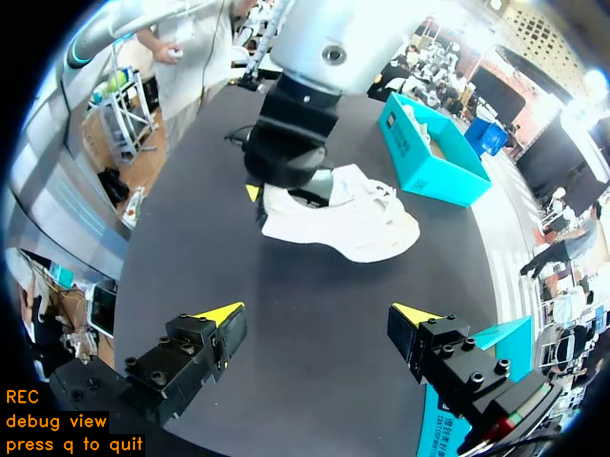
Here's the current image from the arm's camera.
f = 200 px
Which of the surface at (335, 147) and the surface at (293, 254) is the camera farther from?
The surface at (335, 147).

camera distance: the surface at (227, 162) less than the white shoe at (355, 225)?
No.

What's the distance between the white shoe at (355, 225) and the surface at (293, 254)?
Around 126 millimetres.

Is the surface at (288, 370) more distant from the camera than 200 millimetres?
Yes.

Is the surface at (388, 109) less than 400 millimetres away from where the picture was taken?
No.

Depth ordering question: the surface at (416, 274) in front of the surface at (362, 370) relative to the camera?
No.

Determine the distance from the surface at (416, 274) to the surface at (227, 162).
Around 504 millimetres.

